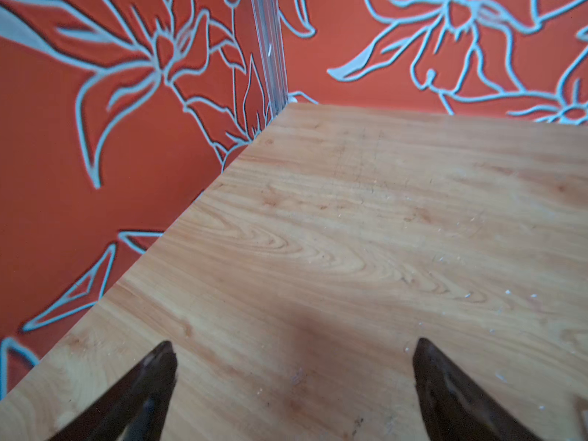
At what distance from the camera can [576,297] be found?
0.685ft

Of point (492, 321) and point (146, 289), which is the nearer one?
point (492, 321)

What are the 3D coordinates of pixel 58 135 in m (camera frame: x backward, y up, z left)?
(-0.234, 0.077, 0.229)

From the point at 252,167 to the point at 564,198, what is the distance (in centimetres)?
38.3

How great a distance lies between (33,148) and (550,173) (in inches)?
21.94

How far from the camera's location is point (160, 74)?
31.0 cm

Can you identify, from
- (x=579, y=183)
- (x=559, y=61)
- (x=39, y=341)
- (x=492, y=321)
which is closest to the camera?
(x=492, y=321)

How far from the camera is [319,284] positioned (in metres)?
0.243

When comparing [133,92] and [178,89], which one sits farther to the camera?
[178,89]

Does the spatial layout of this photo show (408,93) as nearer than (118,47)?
No

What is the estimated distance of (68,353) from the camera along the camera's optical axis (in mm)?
224

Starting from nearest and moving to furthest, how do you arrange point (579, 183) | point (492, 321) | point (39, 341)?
point (492, 321) < point (39, 341) < point (579, 183)

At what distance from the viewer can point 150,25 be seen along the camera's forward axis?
287 mm

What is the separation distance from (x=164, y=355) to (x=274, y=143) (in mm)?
382

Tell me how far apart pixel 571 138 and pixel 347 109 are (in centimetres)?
32.6

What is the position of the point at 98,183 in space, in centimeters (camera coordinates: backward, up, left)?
(-27.5, 3.9, 22.2)

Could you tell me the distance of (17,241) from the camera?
22.6cm

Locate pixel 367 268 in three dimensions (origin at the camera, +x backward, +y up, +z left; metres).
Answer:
(-0.249, -0.044, -0.073)

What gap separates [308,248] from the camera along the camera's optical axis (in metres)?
0.272

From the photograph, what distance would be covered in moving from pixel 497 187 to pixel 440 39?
25.0cm

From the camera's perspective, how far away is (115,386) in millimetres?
71

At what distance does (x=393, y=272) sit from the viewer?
0.243m

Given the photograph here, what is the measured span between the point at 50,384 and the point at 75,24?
30.4cm
